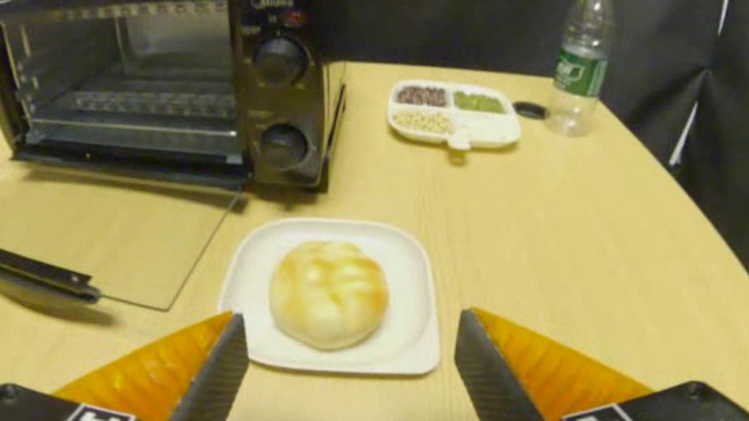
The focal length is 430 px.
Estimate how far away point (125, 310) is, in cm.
26.2
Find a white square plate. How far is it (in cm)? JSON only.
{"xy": [405, 345], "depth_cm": 25.4}
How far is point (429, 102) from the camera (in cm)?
53.3
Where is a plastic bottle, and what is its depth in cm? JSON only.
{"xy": [581, 55], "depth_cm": 44.2}
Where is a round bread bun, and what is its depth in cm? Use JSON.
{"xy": [327, 293], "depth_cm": 24.6}
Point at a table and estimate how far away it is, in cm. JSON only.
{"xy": [627, 264], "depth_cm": 30.6}
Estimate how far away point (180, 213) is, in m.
0.360
